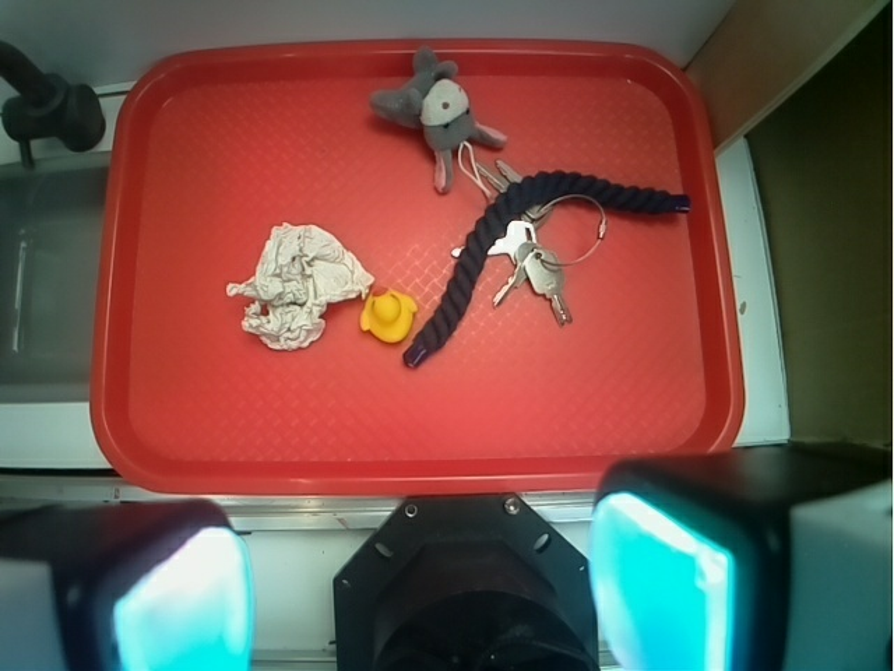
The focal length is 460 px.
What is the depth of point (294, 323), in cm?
27.7
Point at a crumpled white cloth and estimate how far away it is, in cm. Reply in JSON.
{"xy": [294, 283], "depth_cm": 27.6}
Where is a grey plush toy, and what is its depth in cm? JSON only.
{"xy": [437, 109], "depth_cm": 27.8}
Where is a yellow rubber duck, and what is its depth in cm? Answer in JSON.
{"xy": [390, 315], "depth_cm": 27.8}
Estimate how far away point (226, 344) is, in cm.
29.3
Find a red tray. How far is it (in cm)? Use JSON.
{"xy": [419, 471], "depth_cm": 27.4}
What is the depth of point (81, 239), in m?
0.301
